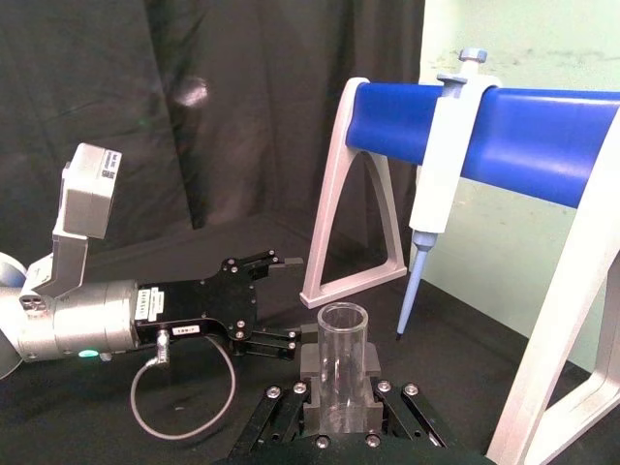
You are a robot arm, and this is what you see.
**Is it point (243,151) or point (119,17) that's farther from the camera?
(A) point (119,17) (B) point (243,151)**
(B)

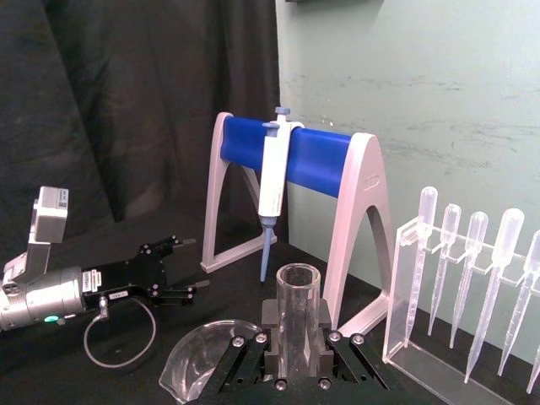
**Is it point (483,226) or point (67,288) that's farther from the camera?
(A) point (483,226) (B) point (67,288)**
(B)

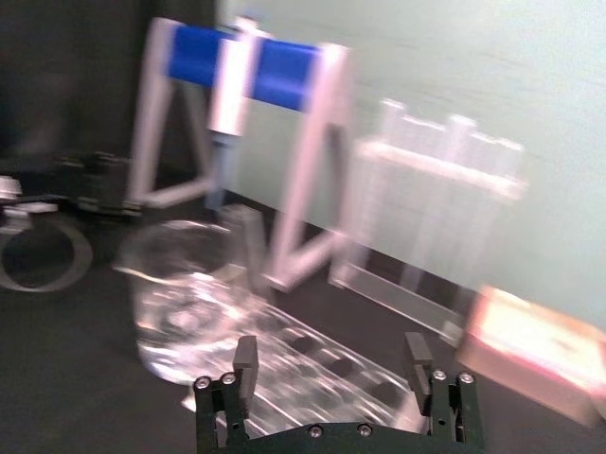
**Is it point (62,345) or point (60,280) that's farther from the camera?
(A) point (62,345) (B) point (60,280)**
(B)

